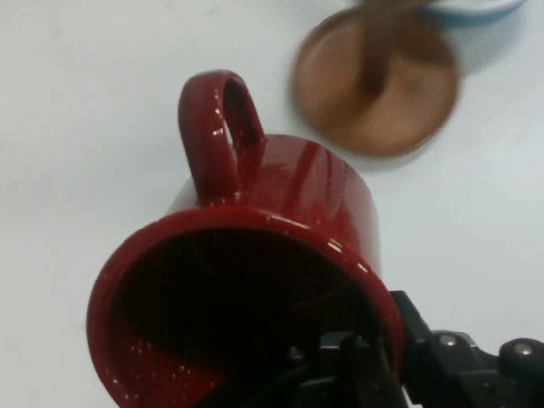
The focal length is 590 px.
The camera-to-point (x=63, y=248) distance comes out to 52.6 centimetres.
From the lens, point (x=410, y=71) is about 51.7 centimetres away.
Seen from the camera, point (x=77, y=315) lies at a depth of 50.9 centimetres.
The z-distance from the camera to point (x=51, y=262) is 52.5 centimetres.
